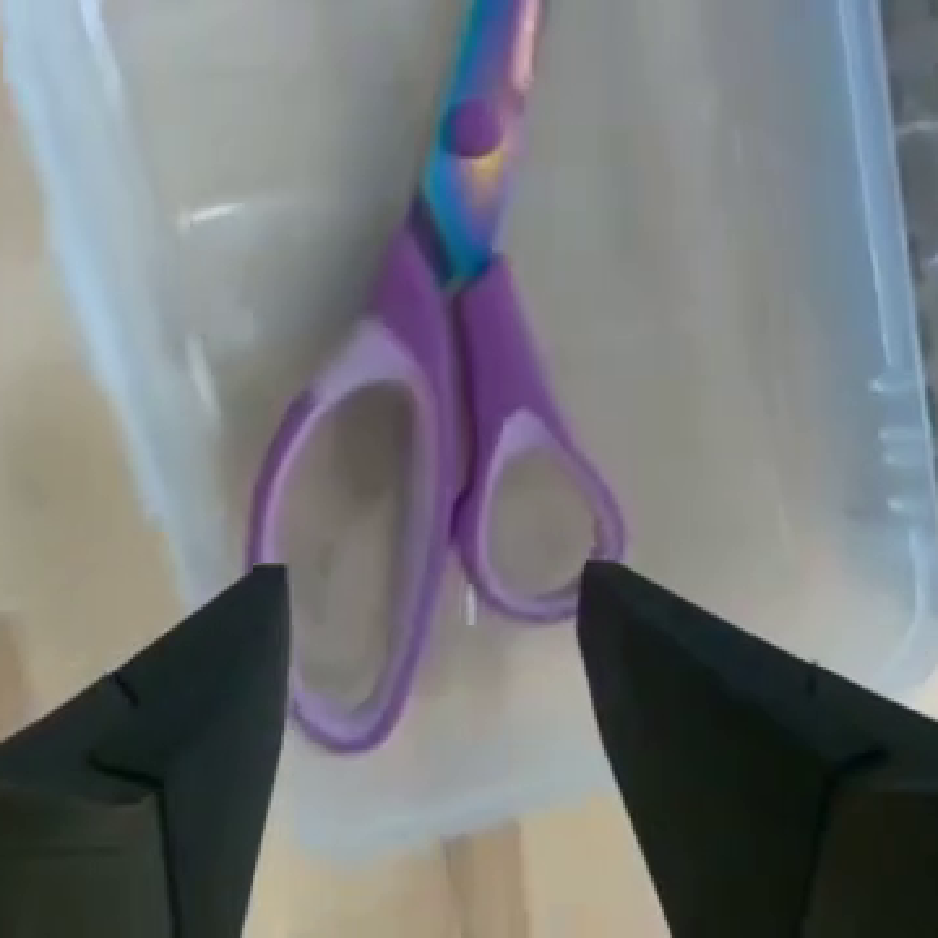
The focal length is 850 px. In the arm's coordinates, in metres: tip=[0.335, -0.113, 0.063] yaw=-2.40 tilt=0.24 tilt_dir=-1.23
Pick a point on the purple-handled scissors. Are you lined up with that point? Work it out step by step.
Purple-handled scissors: at (441, 446)
Going straight down, the gripper lands at: (394, 511)
Gap right in the image ≈ 0.009 m
Gap up in the image ≈ 0.015 m
Image right, in the arm's axes = (cos(yaw), sin(yaw)) = (cos(-2.40), sin(-2.40)) = (-0.737, -0.675)
Image up, in the arm's axes = (-sin(yaw), cos(yaw)) = (0.675, -0.737)
Move = gap right · image right + gap up · image up = 0.009 · (-0.737, -0.675) + 0.015 · (0.675, -0.737) = (0.003, -0.017) m
Goal = tip + move = (0.335, -0.113) + (0.003, -0.017) = (0.338, -0.130) m
Distance to move = √(0.003² + (-0.017)²) = 0.017 m
Lined up (within 0.02 m)? 0.017 < 0.02, so yes
